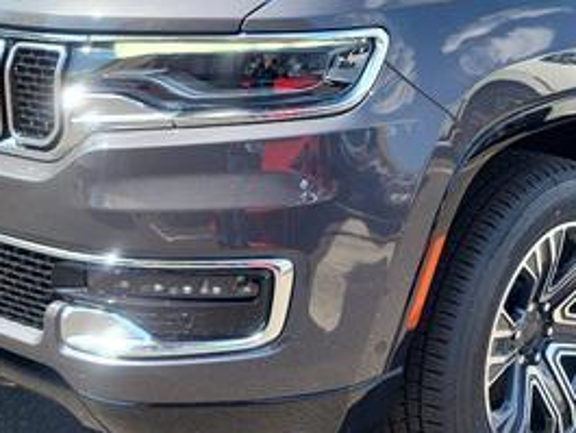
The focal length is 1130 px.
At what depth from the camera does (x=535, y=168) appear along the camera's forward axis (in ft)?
8.85

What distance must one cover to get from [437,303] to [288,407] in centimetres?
43

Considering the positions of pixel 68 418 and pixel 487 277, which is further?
pixel 68 418

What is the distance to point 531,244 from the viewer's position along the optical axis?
263 centimetres

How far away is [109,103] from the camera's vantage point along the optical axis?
223 cm

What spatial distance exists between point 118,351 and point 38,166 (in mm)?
405

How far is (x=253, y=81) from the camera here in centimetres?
220

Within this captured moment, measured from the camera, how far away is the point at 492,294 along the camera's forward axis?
2.54 meters

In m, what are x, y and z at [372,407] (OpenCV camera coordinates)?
(0.18, 0.40, 2.41)

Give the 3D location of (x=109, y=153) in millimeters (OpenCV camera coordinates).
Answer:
(-339, -123, 2202)

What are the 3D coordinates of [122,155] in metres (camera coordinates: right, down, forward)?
(-0.31, -0.12, 2.19)

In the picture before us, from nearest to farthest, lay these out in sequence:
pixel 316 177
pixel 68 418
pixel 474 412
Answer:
pixel 316 177 → pixel 474 412 → pixel 68 418

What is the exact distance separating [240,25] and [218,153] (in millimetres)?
254

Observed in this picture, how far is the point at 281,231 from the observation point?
217 centimetres

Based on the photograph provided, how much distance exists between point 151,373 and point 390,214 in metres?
0.56

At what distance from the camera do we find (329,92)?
2200 millimetres

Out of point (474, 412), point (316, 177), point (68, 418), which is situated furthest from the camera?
point (68, 418)

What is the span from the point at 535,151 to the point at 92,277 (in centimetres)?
121

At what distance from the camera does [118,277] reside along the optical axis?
2257mm

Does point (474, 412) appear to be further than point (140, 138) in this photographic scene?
Yes

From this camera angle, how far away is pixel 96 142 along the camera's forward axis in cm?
222

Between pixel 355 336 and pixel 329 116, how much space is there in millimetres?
455

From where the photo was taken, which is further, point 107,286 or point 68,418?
point 68,418
